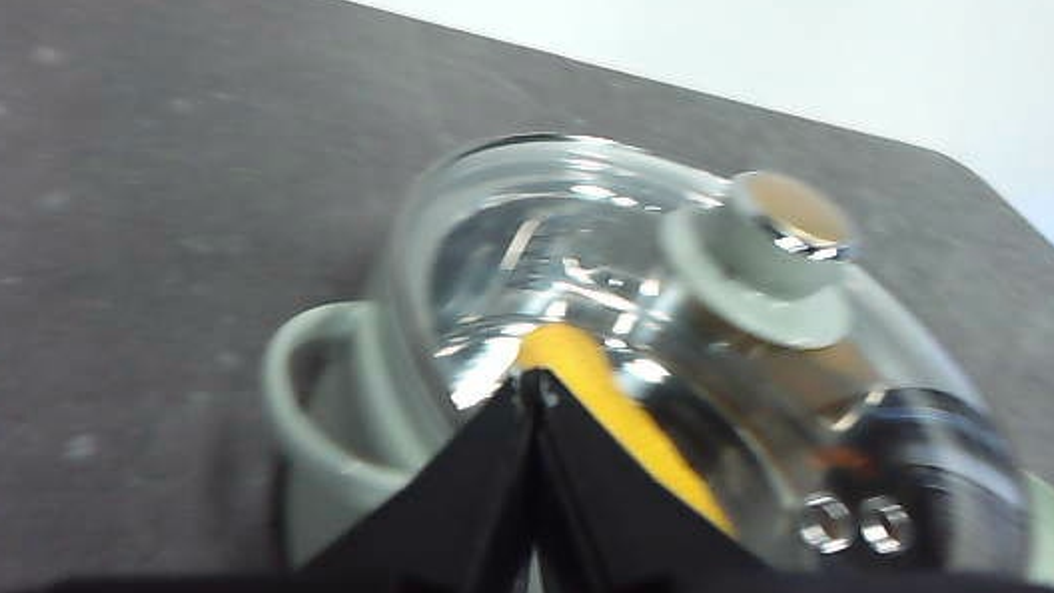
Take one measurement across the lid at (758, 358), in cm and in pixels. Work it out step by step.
Real size ≈ 23.7 cm
Edge pixels: (408, 201), (1017, 474)
Size in pixels = sqrt((1017 - 408)^2 + (474 - 201)^2) = 667 px
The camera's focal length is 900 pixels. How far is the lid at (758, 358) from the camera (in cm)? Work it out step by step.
Distance from the camera = focal length * real size / size in pixels = 900 * 23.7 / 667 = 32.0 cm
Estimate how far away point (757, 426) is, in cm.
36.7
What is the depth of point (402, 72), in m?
0.70
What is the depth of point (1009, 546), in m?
0.30
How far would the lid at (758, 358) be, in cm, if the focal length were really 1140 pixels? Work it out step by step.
Distance from the camera = focal length * real size / size in pixels = 1140 * 23.7 / 667 = 40.5 cm
